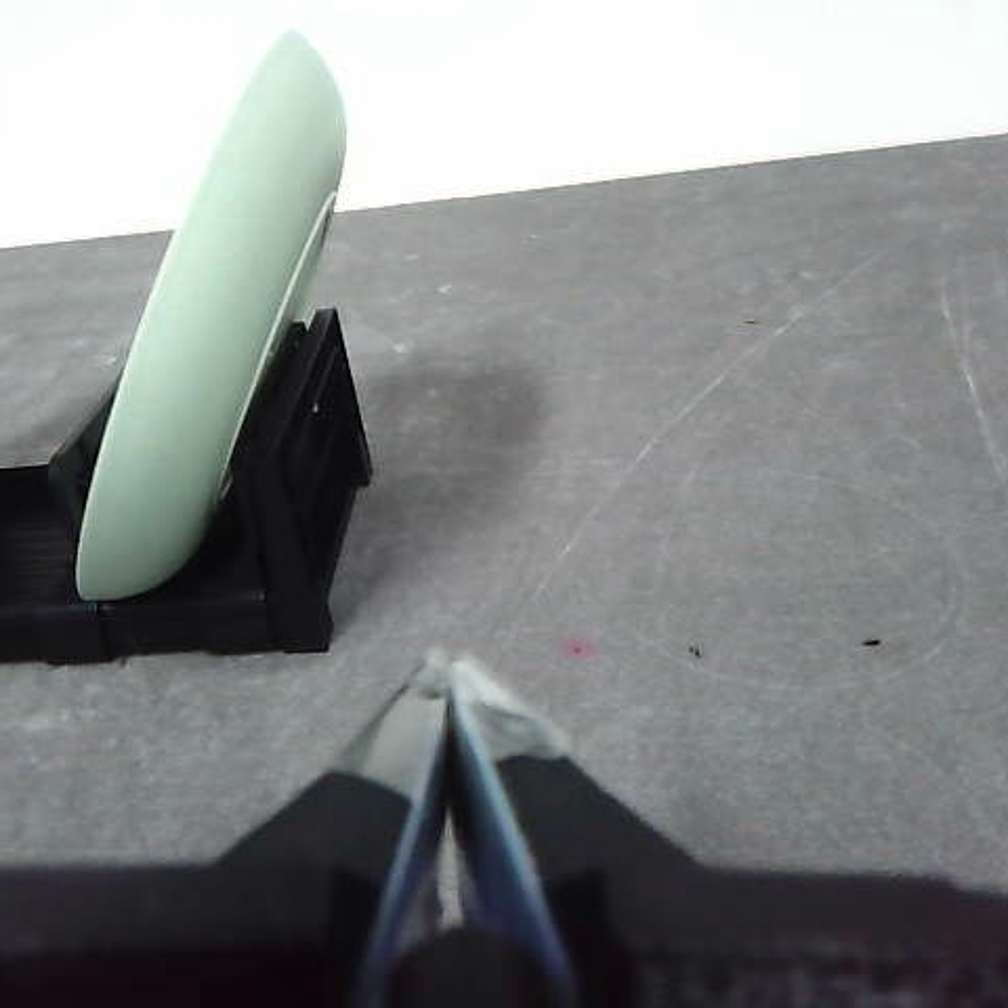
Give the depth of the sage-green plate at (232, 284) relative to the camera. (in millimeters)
238 millimeters.
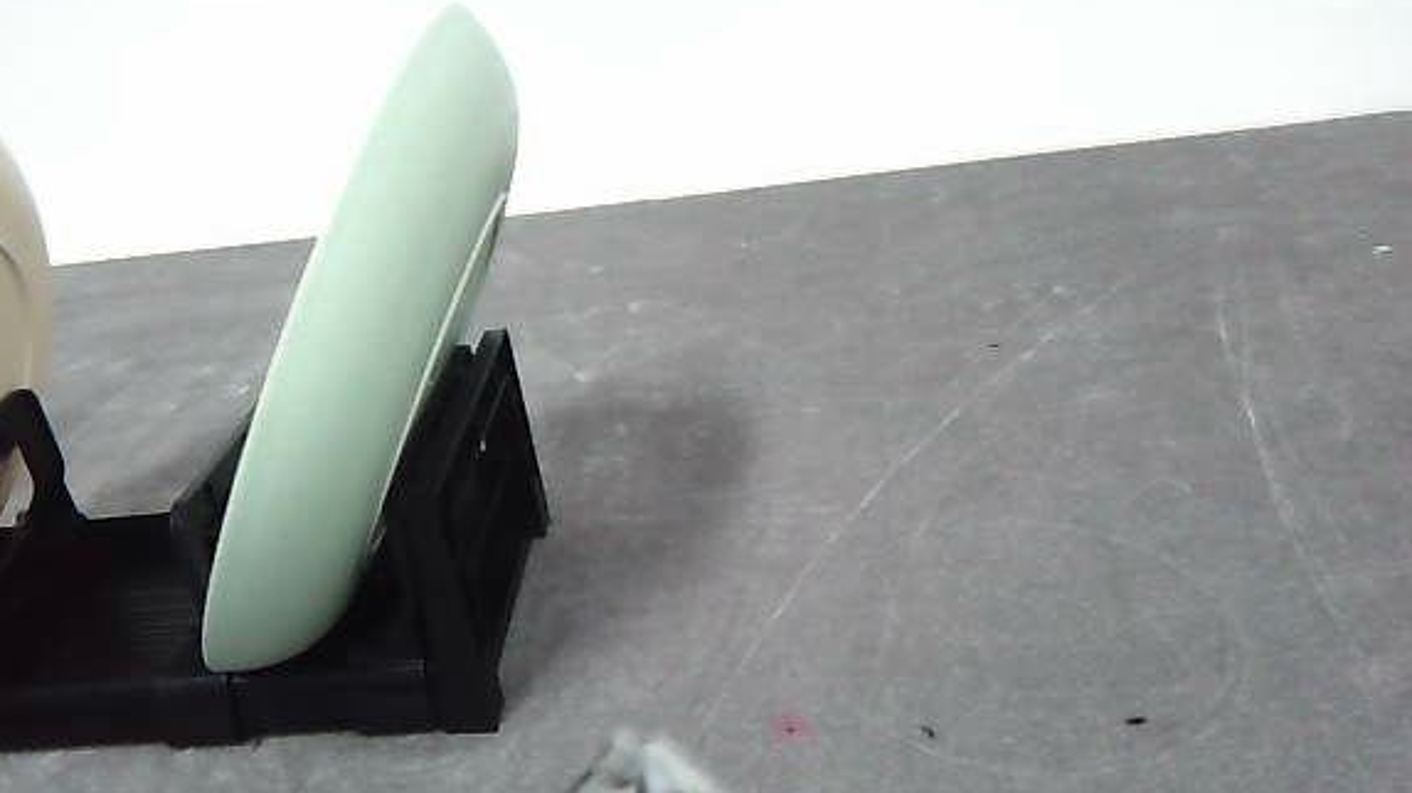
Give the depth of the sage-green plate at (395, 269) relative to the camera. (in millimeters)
239 millimeters.
